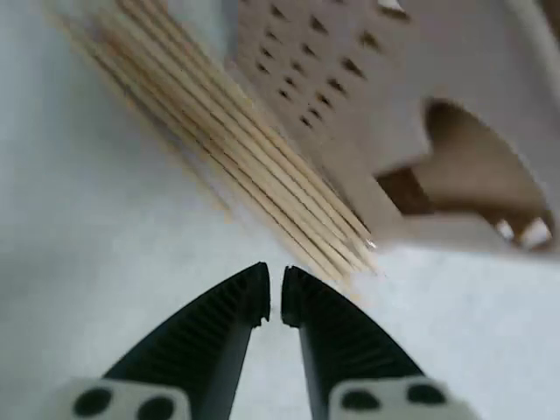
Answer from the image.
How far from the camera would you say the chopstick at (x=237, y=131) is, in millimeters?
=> I'd estimate 217 millimeters.
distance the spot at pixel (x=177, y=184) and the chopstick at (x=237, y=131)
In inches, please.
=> Best guess: 1.7 inches.
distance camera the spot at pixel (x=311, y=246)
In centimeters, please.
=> 22.2 centimeters from the camera.
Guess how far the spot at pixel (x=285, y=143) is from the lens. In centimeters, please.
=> I'd estimate 22.3 centimeters.
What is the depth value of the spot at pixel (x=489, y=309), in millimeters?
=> It's roughly 246 millimeters from the lens.
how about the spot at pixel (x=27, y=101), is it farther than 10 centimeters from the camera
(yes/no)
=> yes
